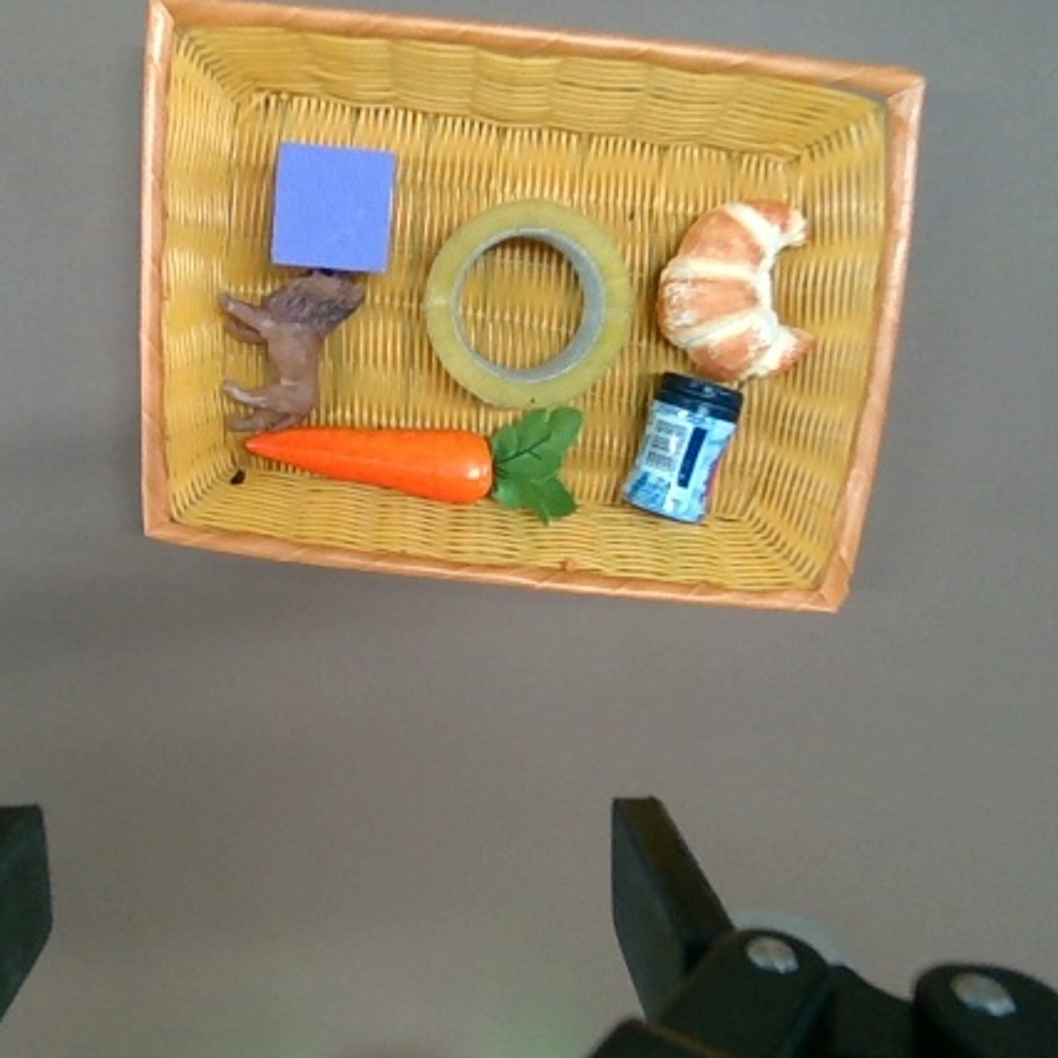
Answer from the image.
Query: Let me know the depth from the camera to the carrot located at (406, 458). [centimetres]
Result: Roughly 55.3 cm from the viewpoint.
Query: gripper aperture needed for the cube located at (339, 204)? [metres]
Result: 0.061 m, roughly.
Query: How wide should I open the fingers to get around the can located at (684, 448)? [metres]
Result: I'd put it at 0.042 m.
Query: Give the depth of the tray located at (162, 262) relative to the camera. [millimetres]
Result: Maybe 501 mm.
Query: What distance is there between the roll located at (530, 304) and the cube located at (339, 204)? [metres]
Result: 0.135 m
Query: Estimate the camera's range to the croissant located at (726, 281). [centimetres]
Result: It's 51.5 cm away.
